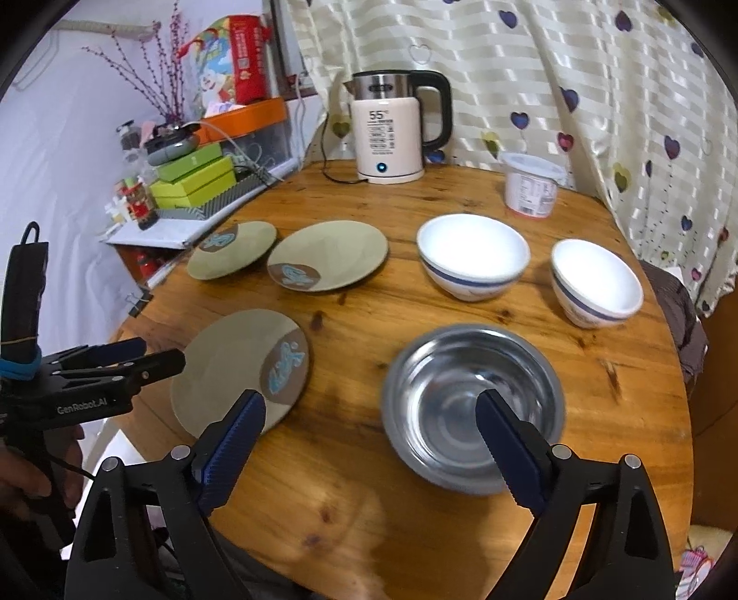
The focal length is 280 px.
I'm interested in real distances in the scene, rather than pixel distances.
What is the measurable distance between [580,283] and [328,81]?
665 millimetres

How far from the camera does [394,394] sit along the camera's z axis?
0.18 m

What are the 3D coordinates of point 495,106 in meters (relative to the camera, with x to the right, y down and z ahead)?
(0.295, -0.483, 0.483)

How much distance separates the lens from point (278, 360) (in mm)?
251

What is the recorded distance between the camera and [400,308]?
0.945 ft

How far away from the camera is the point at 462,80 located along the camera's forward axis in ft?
1.51

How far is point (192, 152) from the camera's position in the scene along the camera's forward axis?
1.716ft

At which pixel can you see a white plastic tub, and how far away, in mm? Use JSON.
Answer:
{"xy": [531, 185], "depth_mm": 357}

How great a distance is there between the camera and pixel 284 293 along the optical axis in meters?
0.32

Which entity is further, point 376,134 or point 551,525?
point 376,134

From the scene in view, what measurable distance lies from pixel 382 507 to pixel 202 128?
0.90m

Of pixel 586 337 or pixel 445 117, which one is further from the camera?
pixel 445 117

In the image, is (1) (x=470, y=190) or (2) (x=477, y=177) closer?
(1) (x=470, y=190)

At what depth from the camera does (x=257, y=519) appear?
15.8 cm

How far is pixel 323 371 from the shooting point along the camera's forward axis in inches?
9.68

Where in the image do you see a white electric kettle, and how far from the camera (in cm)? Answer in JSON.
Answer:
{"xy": [392, 129], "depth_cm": 44.5}

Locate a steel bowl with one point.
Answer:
(471, 406)

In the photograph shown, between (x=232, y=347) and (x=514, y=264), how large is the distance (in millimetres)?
292

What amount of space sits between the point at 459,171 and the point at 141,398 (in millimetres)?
706

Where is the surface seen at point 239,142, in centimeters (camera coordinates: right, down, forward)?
(-34.7, -46.0, 60.4)
